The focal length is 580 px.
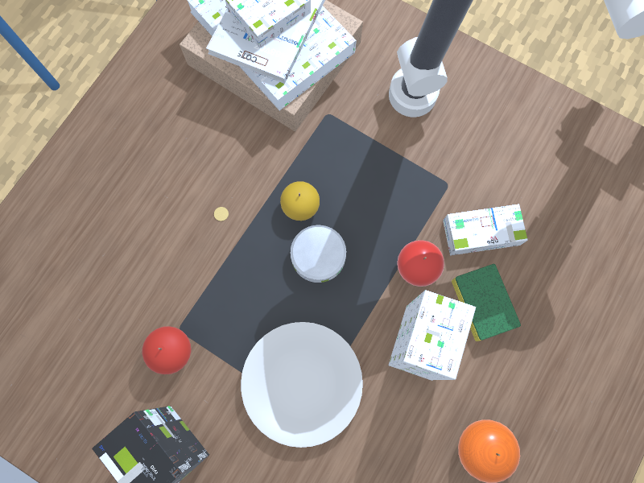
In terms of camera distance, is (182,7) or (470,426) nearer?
(470,426)

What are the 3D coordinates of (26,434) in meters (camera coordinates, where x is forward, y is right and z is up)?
(0.849, -0.431, -0.281)

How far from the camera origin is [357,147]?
0.956 m

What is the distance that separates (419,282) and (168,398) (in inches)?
16.09

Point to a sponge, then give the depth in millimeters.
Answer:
(487, 302), 866 millimeters

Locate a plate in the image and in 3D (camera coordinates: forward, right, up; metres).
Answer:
[301,384], at (0.863, -0.030, -0.212)

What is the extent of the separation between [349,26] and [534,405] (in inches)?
25.72

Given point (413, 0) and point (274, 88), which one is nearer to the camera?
point (274, 88)

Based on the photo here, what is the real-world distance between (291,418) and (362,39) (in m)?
0.637

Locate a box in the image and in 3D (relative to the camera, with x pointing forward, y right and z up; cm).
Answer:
(485,229), at (88.8, 24.9, 1.8)

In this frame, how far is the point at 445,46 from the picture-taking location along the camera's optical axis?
2.620ft

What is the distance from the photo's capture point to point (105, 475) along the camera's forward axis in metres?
0.836

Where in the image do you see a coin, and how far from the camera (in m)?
[220,213], 0.927 m

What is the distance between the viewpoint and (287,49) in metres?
0.871

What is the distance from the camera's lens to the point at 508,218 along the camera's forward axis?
2.928 feet

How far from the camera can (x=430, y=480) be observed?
0.837m

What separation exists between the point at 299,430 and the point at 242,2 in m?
0.629

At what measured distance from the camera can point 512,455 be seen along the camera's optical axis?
77.8 cm

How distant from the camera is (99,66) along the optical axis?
1.662 m

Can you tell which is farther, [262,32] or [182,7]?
[182,7]

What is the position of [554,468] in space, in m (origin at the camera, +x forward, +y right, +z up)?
(0.841, 0.336, -0.329)
